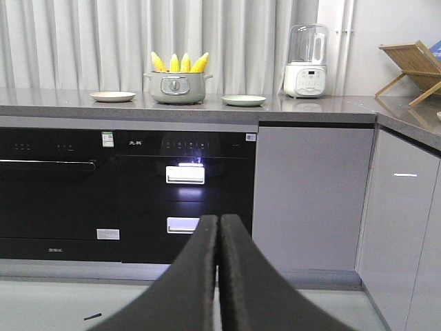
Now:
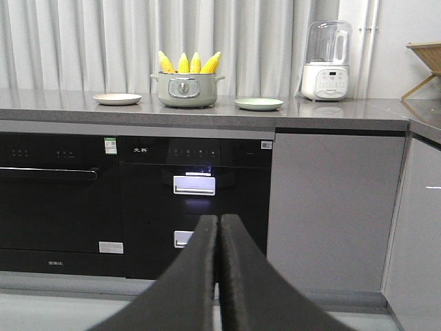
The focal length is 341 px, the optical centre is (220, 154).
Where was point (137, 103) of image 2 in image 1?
[131, 100]
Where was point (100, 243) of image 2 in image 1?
[97, 230]
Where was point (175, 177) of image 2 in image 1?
[167, 167]
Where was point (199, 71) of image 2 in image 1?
[189, 70]
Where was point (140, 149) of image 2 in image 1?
[135, 142]
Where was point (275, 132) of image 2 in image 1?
[259, 125]
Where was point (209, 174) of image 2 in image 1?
[199, 164]
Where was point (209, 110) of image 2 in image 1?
[198, 106]
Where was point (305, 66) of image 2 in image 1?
[287, 66]
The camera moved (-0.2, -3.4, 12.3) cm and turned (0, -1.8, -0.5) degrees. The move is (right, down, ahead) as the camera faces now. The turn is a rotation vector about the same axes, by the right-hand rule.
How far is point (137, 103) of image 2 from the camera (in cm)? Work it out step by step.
Match in image 1: (131, 100)
Lens distortion: small
Corrected for the turn = (131, 100) rotated by (0, 1.8, 0.5) degrees = (143, 100)
Disparity in x = 143 - 137 = 6 px, too small to triangulate
Depth by eye ≈ 147.1 cm
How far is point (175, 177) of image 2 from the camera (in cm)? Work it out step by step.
Match in image 1: (167, 167)
Lens distortion: small
Corrected for the turn = (167, 167) rotated by (0, 1.8, 0.5) degrees = (178, 167)
Disparity in y = 167 - 177 = -10 px
Pixels from centre = 167 - 154 = 13 px
Depth = (focal length × move down - pixels from centre × move ahead) / disparity = (341 × (-3.4) - 13 × 12.3) / (-10) = (-1159.4 - 159.9) / (-10) = -1319.3 / (-10) = 131.9 cm
